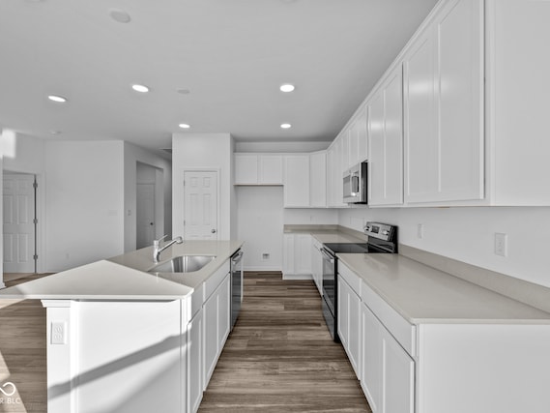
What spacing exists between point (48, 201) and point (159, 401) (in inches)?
234

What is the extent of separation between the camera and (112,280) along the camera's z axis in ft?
5.72

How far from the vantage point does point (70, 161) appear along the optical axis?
5.86 m

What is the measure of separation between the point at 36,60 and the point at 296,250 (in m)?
4.21

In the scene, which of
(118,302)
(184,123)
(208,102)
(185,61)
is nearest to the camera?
(118,302)

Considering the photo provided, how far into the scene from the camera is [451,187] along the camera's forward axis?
1371 millimetres

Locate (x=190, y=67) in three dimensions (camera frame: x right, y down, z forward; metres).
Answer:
(-0.79, -1.32, 2.71)

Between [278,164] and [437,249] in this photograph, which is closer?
[437,249]

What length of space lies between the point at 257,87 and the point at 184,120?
1.70m

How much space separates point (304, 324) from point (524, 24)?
121 inches

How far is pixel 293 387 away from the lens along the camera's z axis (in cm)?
215

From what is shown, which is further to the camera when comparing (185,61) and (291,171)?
(291,171)

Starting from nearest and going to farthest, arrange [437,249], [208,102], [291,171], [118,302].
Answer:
[118,302], [437,249], [208,102], [291,171]

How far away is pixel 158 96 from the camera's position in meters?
3.43

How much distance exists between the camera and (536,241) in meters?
1.29

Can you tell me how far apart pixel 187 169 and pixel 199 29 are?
3.21m

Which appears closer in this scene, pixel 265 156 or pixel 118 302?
pixel 118 302

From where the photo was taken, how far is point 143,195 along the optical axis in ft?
25.3

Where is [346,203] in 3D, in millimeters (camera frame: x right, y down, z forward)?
(936, -39, 3704)

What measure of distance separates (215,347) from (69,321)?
108cm

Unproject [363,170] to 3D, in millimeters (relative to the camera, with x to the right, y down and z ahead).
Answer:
(857, -344, 2729)

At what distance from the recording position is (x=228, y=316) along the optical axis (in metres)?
2.85

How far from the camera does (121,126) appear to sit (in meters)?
4.74
